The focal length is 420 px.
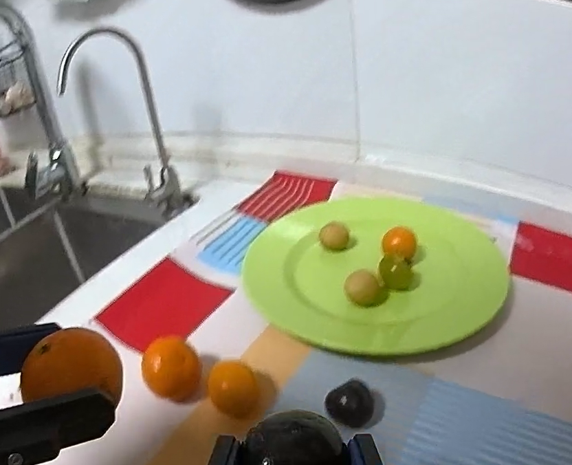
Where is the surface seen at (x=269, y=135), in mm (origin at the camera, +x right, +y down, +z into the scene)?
(-20, -123, 528)

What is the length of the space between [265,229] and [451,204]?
0.621 feet

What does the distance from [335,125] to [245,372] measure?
32.3 cm

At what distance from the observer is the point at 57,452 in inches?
3.76

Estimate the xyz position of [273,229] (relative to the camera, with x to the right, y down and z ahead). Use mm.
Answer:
(-12, -3, 393)

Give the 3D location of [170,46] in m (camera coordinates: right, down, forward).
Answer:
(-0.156, -0.265, 0.535)

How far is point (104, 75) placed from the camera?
2.062 ft

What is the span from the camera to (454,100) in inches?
15.14

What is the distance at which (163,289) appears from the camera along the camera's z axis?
0.35 metres

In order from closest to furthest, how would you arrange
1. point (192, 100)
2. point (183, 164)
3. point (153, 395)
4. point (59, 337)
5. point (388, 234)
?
point (59, 337) < point (153, 395) < point (388, 234) < point (192, 100) < point (183, 164)

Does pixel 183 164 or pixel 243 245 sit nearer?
pixel 243 245

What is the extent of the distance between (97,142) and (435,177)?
23.33 inches

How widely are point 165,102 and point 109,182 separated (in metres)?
0.17

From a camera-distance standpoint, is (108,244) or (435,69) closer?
(435,69)

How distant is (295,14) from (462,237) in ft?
0.96

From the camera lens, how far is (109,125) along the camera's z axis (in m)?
0.69

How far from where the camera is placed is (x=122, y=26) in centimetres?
55.7

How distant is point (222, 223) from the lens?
1.410ft

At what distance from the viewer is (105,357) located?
12.8cm

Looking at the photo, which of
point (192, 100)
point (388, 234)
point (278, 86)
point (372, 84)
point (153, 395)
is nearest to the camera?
point (153, 395)

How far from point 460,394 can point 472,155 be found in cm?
26.0

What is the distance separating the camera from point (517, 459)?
186 mm

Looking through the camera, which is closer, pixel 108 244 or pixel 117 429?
pixel 117 429
